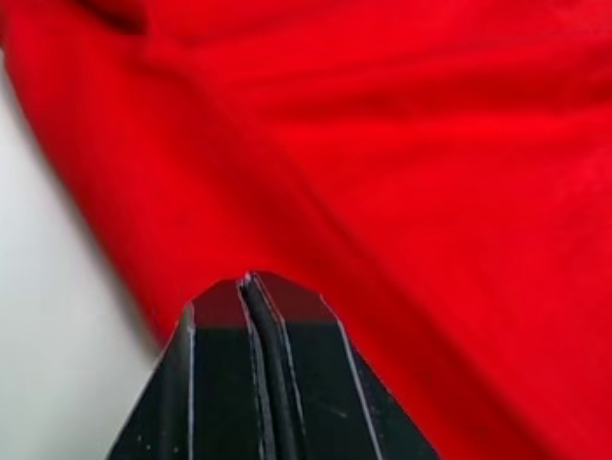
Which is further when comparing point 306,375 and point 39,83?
point 39,83

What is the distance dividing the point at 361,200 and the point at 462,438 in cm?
7.6

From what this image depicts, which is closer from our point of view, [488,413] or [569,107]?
[488,413]

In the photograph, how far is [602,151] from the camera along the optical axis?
0.879ft

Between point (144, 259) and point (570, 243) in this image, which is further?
point (570, 243)

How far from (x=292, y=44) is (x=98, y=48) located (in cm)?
7.4

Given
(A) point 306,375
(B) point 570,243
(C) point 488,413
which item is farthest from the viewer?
(B) point 570,243

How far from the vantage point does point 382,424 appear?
2.67 inches

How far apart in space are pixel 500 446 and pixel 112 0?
18.5cm

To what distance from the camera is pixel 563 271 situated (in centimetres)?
21.6

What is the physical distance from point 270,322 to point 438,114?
19.1 centimetres

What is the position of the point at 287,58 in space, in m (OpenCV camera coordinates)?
(-0.007, -0.062, 0.251)

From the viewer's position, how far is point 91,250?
17.3 centimetres

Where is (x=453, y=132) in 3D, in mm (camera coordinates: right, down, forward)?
(51, -35, 251)

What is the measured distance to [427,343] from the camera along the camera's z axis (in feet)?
0.584

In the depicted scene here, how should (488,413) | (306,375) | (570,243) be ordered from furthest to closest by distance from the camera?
1. (570,243)
2. (488,413)
3. (306,375)

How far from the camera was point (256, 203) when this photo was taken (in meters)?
0.193

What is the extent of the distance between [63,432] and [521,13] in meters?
0.280

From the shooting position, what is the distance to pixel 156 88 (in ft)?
0.710

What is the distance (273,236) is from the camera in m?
0.188

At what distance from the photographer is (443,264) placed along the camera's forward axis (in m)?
0.203

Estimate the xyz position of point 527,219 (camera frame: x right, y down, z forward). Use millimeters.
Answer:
(69, -4, 229)

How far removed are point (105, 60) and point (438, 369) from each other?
139mm
